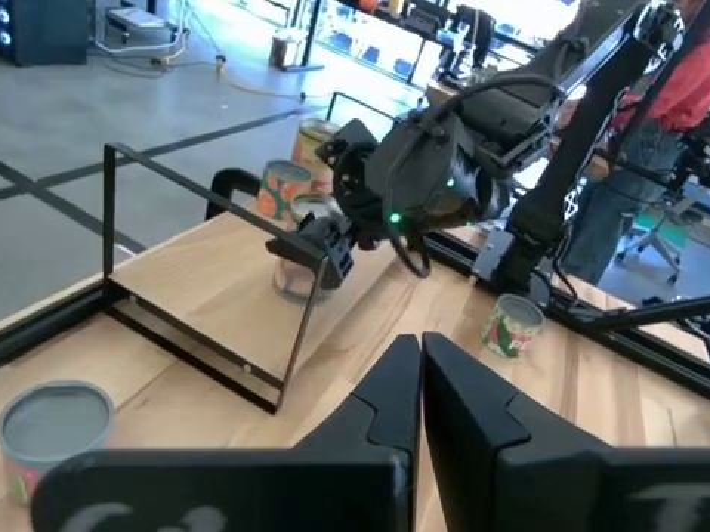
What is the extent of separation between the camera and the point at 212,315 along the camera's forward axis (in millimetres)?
457

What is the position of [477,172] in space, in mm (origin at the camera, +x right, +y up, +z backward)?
(98, 75, -381)

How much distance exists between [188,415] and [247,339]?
82 millimetres

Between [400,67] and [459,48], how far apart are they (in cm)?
62.5

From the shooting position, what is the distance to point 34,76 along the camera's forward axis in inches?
113.84

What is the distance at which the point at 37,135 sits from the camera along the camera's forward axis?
2383 mm

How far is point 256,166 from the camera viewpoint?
281.3 centimetres

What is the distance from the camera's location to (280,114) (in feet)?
11.831

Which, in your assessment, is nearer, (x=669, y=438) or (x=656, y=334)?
(x=669, y=438)

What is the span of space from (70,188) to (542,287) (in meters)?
2.071

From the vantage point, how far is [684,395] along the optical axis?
0.671 m

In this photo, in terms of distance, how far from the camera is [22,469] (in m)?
0.301

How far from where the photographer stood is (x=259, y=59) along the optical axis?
443.9 centimetres

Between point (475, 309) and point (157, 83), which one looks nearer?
point (475, 309)

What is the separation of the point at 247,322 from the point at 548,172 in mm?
444

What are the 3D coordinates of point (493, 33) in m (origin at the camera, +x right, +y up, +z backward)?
(1.080, 1.816, -3.695)

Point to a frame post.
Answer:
[298,337]
